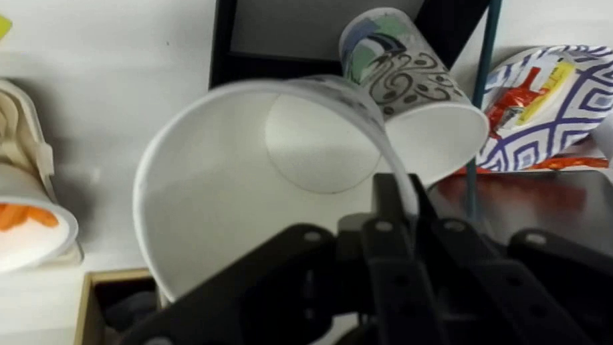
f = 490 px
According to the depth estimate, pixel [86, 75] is 0.364 meters from the camera.
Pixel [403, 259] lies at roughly 0.107 meters from the camera.
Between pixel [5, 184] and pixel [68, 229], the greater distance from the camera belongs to pixel [68, 229].
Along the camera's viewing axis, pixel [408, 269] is 0.103 meters out.
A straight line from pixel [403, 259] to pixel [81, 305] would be 0.493 meters long.
